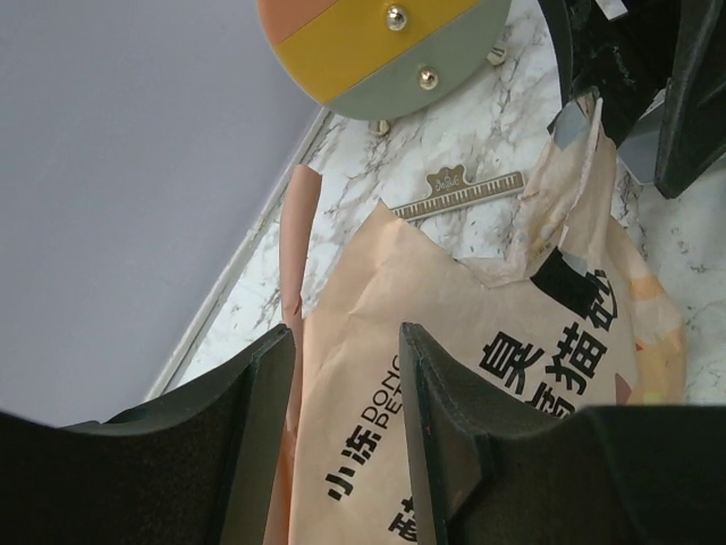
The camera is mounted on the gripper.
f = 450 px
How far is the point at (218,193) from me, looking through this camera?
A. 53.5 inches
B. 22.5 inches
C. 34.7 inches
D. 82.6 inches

B.

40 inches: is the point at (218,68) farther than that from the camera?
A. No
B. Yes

A.

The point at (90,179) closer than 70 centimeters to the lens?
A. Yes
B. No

A.

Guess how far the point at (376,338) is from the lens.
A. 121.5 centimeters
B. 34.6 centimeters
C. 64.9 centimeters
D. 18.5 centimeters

D.

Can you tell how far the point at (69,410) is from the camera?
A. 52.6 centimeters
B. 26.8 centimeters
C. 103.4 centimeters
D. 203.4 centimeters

A.

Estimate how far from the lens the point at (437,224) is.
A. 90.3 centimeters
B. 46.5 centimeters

B.

